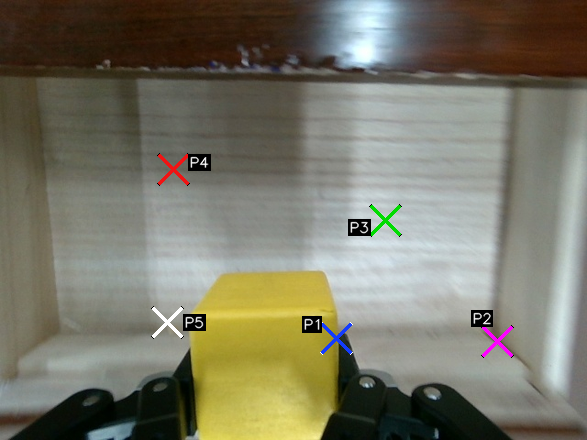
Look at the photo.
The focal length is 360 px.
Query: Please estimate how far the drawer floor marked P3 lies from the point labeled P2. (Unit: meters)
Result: ~0.108 m
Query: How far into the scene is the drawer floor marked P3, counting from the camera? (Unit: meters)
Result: ~0.230 m
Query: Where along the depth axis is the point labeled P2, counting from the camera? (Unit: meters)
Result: ~0.230 m
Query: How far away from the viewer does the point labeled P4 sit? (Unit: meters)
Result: ~0.230 m
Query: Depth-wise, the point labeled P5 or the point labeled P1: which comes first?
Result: The point labeled P1
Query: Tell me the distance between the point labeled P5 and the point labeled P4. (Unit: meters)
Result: ~0.105 m
